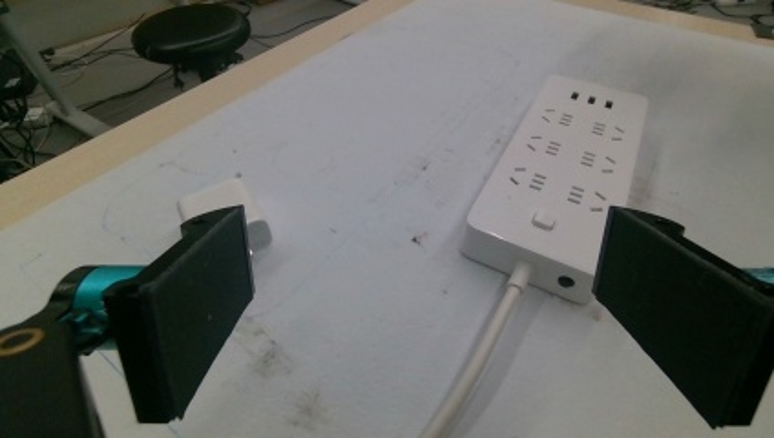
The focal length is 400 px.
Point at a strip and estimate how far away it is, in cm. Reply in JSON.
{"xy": [561, 174], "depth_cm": 27.2}
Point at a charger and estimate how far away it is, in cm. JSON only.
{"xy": [218, 196], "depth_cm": 27.0}
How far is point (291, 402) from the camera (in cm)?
20.0
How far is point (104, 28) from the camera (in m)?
1.796
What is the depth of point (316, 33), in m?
0.530
